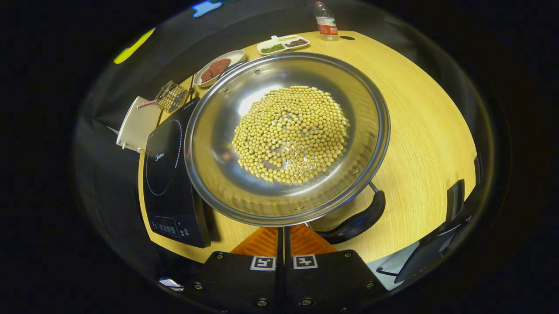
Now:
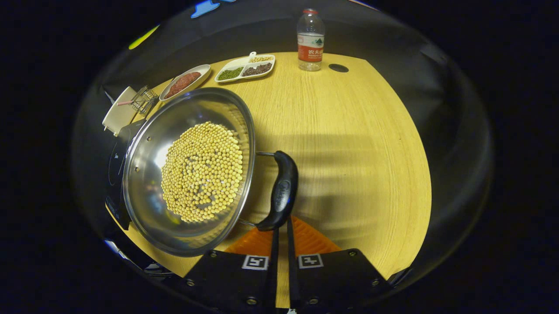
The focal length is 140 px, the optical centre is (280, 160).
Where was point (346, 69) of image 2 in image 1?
[353, 38]
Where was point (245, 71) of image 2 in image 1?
[285, 46]
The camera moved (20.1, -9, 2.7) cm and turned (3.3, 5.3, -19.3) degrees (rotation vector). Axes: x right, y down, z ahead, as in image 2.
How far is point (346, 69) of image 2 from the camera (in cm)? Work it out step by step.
In image 1: (353, 38)
Lens distortion: too large to triangulate
Depth by eye ≈ 27.3 cm
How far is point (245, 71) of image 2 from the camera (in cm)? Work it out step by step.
In image 1: (285, 46)
Lens distortion: too large to triangulate
Depth by eye ≈ 28.1 cm
